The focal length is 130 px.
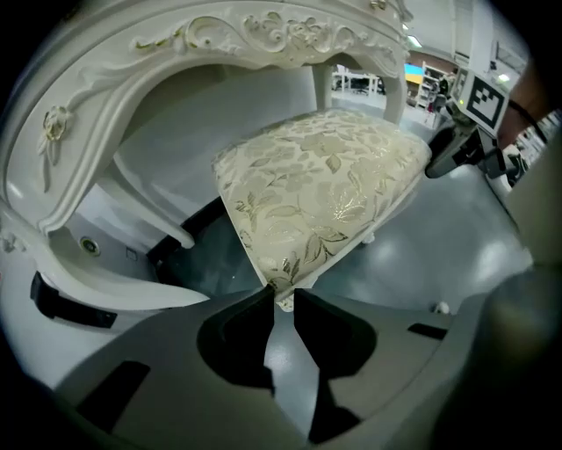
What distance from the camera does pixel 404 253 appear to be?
0.428 meters

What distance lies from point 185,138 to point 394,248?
919 millimetres

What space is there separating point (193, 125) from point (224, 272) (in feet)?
1.933

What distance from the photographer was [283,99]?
481 millimetres

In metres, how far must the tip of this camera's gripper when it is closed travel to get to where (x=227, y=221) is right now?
0.613

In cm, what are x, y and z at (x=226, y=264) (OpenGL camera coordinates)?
(-24.2, -17.4, -53.2)

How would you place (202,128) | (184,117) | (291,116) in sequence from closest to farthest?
(184,117), (202,128), (291,116)

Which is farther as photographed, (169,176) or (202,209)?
(202,209)

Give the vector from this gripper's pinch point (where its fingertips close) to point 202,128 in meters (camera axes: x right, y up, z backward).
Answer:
(-0.312, 0.411, -0.280)

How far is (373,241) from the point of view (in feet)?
1.553

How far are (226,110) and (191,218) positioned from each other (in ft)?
1.667

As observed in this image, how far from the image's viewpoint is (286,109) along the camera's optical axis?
1.727 ft

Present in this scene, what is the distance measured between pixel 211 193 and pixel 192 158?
7.38 inches

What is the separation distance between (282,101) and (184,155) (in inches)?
19.17

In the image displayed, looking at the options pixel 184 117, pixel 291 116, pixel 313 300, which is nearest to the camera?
pixel 313 300

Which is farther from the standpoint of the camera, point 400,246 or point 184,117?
point 400,246

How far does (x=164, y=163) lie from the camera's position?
0.377m

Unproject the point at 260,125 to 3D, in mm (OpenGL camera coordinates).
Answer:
(-104, 446, -516)

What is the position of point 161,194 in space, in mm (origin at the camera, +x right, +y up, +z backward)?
(-509, 121, -431)

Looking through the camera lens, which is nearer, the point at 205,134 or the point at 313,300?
the point at 313,300

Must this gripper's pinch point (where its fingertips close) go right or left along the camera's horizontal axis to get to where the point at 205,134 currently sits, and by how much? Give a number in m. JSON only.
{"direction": "left", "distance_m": 0.306}

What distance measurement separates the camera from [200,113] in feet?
1.147

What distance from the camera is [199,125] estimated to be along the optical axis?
376mm

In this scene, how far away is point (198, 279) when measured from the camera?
51.1cm

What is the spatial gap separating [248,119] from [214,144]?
18.1cm

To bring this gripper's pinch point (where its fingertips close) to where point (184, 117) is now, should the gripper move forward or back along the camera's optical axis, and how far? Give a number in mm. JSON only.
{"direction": "forward", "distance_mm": 214}

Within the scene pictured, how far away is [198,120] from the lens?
0.364 m
